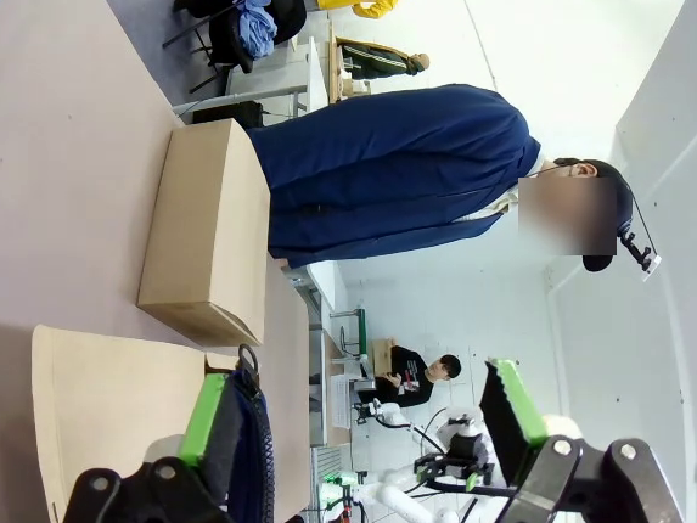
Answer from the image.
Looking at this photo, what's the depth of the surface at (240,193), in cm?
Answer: 51.7 cm
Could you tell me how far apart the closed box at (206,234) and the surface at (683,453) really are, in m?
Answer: 2.910 m
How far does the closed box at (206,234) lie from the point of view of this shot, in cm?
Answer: 43.9 cm
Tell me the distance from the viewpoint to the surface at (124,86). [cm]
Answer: 40.6 cm
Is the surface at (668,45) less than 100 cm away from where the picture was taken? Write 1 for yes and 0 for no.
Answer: 0
